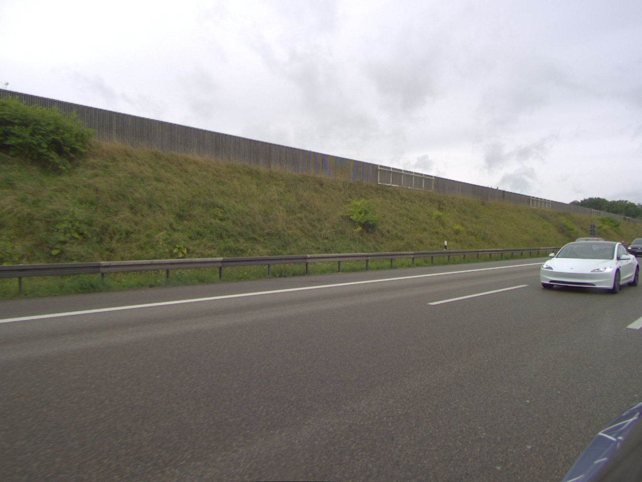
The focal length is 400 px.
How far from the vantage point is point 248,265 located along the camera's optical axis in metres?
15.6

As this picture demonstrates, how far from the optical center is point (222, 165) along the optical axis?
2599 cm

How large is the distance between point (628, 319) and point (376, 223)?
69.2 feet

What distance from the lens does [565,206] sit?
272 ft

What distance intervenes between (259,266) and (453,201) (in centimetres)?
3515

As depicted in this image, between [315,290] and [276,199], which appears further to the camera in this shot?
[276,199]

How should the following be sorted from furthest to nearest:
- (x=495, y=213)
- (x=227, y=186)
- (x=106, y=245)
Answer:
1. (x=495, y=213)
2. (x=227, y=186)
3. (x=106, y=245)

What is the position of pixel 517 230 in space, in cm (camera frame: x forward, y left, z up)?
(4781, -2258, 118)

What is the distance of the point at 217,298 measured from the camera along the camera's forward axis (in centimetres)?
946

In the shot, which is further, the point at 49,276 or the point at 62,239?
the point at 62,239

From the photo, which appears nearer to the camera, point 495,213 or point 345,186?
point 345,186

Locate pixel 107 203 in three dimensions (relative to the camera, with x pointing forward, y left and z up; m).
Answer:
(16.86, 9.40, 1.58)

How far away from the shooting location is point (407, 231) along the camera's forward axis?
31129 mm

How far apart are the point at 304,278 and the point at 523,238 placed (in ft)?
127

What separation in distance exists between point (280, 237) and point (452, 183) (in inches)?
1375

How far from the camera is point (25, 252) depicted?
480 inches

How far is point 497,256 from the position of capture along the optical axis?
103 feet

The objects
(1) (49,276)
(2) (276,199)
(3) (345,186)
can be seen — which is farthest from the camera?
(3) (345,186)

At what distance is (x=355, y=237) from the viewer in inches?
1022

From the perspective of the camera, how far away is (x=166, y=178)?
68.7 ft

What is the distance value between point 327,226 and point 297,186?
5.12 meters

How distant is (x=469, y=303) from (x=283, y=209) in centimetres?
1641

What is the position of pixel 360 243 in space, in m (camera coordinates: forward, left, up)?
(25.40, -2.47, -0.16)
